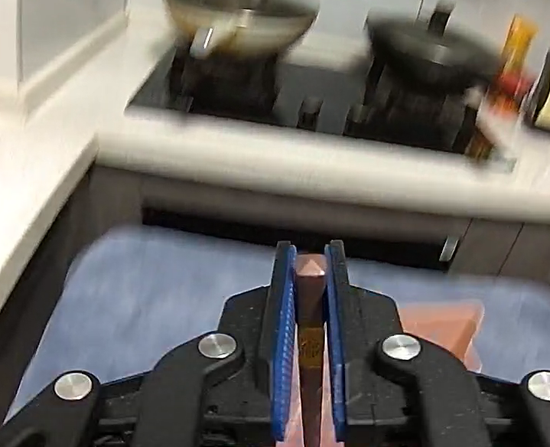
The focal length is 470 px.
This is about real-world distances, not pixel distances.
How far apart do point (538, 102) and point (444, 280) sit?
25.20 inches

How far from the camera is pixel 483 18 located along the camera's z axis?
1.12 m

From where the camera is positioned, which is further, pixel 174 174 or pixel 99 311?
pixel 174 174

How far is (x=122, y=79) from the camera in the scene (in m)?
0.89

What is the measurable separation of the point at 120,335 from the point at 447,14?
2.716 feet

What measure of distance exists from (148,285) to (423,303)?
35.8cm

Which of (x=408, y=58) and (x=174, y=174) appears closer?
(x=174, y=174)

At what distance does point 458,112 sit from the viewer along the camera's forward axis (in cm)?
97.2

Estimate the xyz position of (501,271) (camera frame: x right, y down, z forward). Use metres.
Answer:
(0.464, 0.115, 0.898)

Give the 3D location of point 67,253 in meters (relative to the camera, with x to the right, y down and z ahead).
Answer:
(-0.331, 0.059, 0.706)

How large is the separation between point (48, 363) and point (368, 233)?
1.872 feet

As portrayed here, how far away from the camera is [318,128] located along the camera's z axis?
0.85 meters

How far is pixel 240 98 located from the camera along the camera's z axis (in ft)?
2.95

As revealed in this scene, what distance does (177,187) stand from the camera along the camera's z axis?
0.77 meters

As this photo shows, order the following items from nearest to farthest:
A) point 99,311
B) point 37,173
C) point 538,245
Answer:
point 99,311 < point 37,173 < point 538,245

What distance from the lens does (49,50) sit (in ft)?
2.44

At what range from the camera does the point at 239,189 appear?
0.77m

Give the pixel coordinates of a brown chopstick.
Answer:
(311,400)
